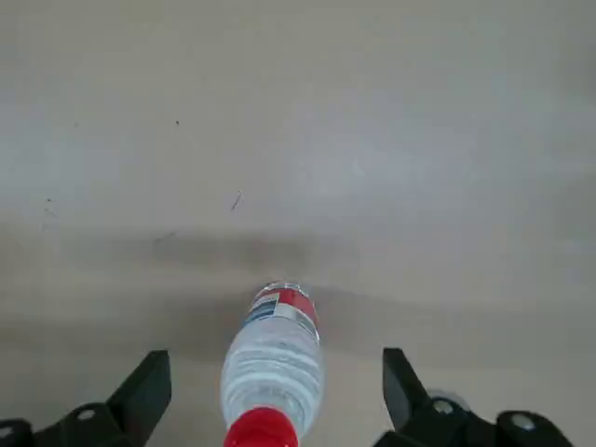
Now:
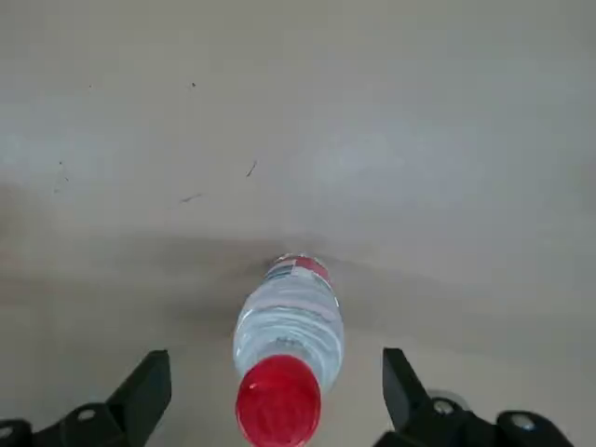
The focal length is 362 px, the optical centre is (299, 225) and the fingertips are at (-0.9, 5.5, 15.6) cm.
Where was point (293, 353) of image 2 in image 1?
[273, 405]
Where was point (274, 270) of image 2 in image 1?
[258, 306]
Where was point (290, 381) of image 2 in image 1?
[269, 436]
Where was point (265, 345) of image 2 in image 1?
[249, 393]
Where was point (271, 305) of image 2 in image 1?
[254, 354]
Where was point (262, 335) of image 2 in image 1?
[246, 381]
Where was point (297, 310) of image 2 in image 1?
[279, 358]
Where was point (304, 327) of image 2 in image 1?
[285, 374]
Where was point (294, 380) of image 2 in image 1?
[273, 435]
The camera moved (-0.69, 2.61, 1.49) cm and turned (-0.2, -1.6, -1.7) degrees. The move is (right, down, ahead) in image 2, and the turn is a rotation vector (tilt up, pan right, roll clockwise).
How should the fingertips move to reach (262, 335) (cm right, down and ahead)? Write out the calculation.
Match in image 1: (246, 381)
Lens distortion: small
Corrected for the turn = (246, 381) rotated by (0.2, 1.6, 1.7) degrees = (252, 377)
Disparity in y = 377 - 335 = 42 px
Pixels from centre = 377 - 225 = 152 px
Depth = (focal length · move down - pixels from centre · move ahead) / disparity = (362 · 2.61 - 152 · 1.49) / 42 = (944.82 - 226.48) / 42 = 718.34 / 42 = 17.1 cm
Right of the camera = (x - centre x) · depth / focal length = (262 - 299) · 17.1 / 362 = -1.7 cm
Down from the camera = (y - centre y) · depth / focal length = (335 - 225) · 17.1 / 362 = 5.2 cm
From the fingertips = (right, down, depth) - fingertips = (-1.7, 5.2, 17.1) - (-0.9, 5.5, 15.6) = (-0.8, -0.3, 1.5) cm
Would closing now pinch that exact spot? no
